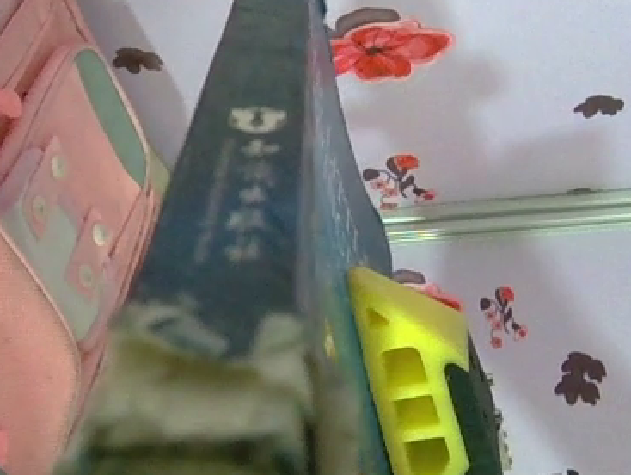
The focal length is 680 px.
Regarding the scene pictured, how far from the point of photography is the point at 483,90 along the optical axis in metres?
0.609

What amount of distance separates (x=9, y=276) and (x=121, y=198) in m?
0.145

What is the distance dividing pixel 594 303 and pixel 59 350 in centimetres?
58.2

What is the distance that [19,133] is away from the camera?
32.6cm

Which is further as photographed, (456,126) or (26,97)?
(456,126)

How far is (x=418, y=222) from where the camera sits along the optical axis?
79.9 cm

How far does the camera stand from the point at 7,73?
32.1 centimetres

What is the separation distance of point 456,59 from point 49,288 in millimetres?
385

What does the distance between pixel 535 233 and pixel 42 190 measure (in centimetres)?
59.0

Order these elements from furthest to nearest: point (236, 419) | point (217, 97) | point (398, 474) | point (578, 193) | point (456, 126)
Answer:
point (578, 193), point (456, 126), point (398, 474), point (217, 97), point (236, 419)

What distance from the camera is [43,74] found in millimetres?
355

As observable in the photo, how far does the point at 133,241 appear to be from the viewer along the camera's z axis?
0.455 metres

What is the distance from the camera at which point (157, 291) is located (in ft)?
0.175

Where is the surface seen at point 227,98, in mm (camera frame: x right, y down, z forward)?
(-10, -16, 77)

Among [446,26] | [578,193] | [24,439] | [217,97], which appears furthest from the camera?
[578,193]

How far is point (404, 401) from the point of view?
0.579ft

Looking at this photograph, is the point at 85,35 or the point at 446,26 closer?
the point at 85,35

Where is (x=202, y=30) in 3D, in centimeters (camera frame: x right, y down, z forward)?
(-9.0, -16.4, 53.3)

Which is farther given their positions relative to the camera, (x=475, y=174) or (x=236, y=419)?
(x=475, y=174)

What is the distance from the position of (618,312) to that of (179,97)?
50.0cm

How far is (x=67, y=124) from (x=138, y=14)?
0.586 feet

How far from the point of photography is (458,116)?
64.2cm

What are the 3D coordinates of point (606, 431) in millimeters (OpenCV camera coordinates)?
(286, 191, 682)
